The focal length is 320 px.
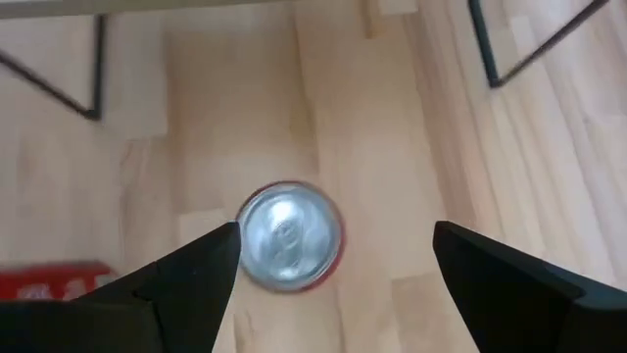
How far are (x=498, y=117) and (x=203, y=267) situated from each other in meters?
0.337

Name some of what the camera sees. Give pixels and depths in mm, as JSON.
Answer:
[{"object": "red can", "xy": [289, 235], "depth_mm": 285}]

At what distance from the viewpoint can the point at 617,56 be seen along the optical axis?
0.343 m

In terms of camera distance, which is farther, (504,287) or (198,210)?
(198,210)

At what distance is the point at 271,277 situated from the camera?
279 millimetres

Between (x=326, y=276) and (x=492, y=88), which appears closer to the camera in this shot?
(x=326, y=276)

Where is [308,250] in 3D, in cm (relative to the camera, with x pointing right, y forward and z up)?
(-0.2, 28.4, -6.4)

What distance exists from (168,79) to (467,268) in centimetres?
31.5

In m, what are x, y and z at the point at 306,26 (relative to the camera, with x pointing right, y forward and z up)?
(-0.004, 0.332, 0.159)

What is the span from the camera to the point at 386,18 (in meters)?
0.339

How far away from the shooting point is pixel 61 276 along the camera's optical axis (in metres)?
0.222

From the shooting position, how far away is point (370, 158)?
12.04 inches

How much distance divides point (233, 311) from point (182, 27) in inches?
11.10

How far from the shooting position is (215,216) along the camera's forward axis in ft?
0.943

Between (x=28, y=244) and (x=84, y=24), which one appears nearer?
(x=28, y=244)

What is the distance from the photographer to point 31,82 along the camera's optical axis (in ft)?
0.936

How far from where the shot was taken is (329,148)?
0.306 metres

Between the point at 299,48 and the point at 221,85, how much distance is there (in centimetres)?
8.8
